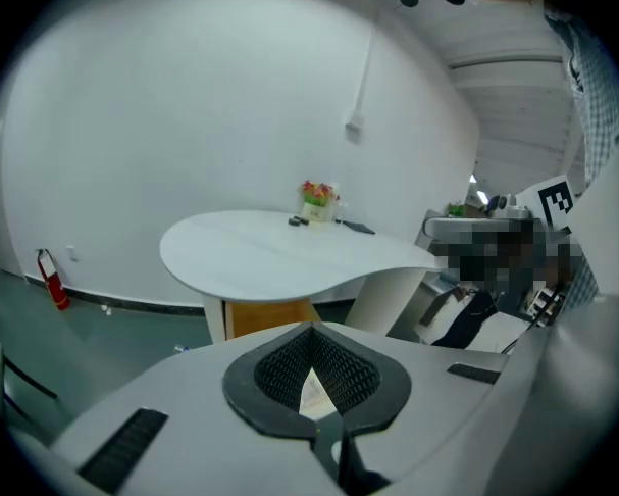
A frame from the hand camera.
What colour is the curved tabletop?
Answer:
white
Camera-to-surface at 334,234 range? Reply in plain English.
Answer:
Seen from the camera, the surface at 334,234 lies at a depth of 628 mm.
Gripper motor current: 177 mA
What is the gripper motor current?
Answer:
177 mA
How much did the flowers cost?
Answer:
The photo can't show what the flowers cost.
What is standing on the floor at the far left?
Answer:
a fire extinguisher
